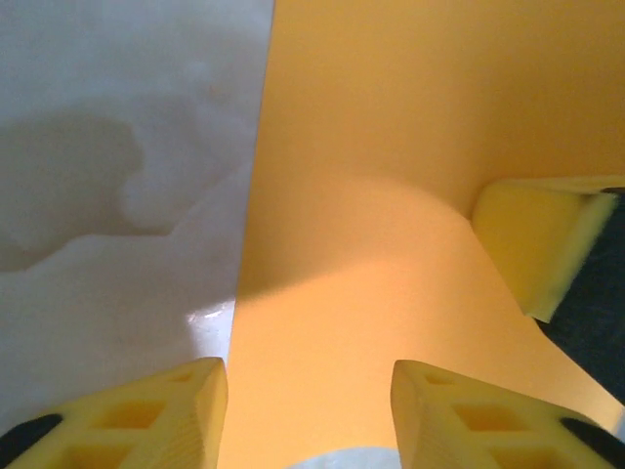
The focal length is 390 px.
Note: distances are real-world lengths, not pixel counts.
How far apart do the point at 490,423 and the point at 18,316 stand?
0.09m

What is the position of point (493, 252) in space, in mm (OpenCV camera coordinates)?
(55, 4, 112)

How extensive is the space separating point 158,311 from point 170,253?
1.4 cm

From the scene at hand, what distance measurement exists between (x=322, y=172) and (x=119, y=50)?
0.06 m

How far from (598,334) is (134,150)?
0.351 ft

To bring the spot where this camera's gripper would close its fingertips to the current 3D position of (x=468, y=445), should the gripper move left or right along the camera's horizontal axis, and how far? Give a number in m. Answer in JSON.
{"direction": "right", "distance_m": 0.024}

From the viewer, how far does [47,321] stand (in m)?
0.07

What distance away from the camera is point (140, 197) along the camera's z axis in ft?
0.26

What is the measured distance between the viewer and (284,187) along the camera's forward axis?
101 millimetres

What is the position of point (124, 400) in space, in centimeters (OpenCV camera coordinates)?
(-3.4, 3.0, 7.1)

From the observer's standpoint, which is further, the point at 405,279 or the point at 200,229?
the point at 405,279

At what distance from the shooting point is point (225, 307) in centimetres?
10.0

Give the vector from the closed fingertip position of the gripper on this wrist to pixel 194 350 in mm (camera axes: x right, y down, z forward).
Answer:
(-29, -6, 4)

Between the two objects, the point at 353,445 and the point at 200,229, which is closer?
the point at 200,229

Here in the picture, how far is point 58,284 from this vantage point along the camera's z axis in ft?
0.24

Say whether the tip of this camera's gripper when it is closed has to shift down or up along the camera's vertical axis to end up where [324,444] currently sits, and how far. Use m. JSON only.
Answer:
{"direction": "down", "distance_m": 0.043}

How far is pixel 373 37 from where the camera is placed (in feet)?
0.34

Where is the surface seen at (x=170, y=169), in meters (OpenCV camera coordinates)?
(-0.029, -0.014, 0.081)

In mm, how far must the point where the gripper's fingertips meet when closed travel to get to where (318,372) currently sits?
38

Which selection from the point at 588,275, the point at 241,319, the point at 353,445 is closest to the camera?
the point at 588,275

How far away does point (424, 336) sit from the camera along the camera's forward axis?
0.514 ft

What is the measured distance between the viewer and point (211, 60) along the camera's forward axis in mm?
80

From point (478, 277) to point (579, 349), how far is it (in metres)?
0.07

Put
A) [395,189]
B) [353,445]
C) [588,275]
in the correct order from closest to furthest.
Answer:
[588,275] < [395,189] < [353,445]

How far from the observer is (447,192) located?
0.443 feet

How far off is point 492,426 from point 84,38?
0.338 feet

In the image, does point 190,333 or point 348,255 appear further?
point 348,255
